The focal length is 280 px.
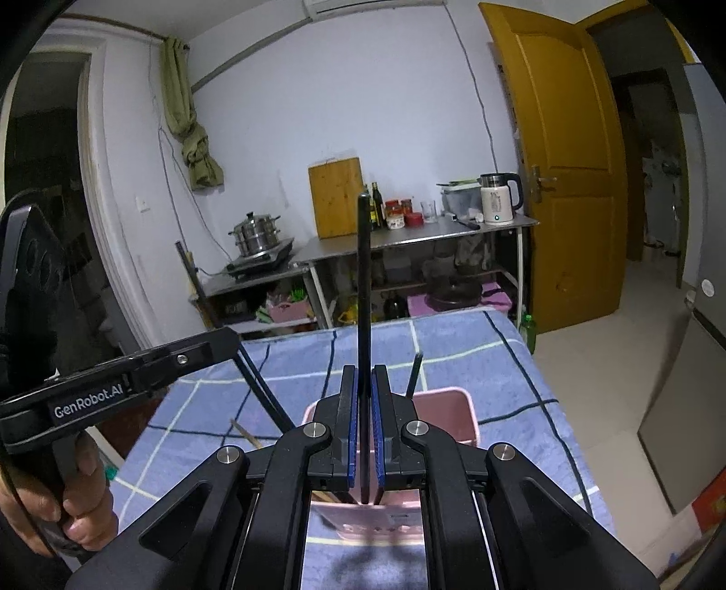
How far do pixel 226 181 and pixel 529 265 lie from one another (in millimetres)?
1875

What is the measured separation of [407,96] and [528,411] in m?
1.62

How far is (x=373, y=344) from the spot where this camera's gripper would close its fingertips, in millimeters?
424

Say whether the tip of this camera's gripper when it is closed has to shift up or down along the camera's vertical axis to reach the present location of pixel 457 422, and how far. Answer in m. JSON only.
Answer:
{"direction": "down", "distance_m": 0.072}

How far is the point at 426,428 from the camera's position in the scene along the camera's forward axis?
77mm

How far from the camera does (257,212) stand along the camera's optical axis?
5.272 feet

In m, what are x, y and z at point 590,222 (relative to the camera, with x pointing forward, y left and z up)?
(1.117, -1.290, 0.464)

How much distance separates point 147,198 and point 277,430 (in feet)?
4.53

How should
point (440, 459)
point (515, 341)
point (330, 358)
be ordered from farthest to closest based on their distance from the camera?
point (330, 358) > point (515, 341) > point (440, 459)

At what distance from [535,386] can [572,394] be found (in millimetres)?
1012

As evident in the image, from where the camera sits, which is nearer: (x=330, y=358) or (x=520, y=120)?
(x=330, y=358)

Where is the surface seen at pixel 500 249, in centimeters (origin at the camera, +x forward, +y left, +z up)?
(146.0, -81.5, 32.6)

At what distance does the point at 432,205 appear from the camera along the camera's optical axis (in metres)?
1.40

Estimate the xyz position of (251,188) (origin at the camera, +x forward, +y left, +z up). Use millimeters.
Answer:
(1539, 682, 731)

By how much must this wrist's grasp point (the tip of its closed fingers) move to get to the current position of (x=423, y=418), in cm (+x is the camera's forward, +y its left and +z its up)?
(11.2, -5.7, -6.9)

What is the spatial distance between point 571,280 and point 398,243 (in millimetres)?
1061

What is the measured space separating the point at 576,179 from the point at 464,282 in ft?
2.88

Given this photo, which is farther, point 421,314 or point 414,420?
point 421,314

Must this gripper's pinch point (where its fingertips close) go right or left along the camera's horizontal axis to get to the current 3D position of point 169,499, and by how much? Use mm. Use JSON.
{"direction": "left", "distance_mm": 48}

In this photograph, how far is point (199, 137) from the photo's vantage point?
4.167 ft

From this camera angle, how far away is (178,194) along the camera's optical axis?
127.8 cm

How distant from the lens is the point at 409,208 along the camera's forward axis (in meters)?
1.50

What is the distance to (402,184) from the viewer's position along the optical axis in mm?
1477

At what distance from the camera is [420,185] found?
1.47 meters

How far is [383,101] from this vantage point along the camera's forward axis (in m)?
1.27

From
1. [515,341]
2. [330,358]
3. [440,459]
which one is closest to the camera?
[440,459]

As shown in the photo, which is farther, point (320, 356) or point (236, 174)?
point (236, 174)
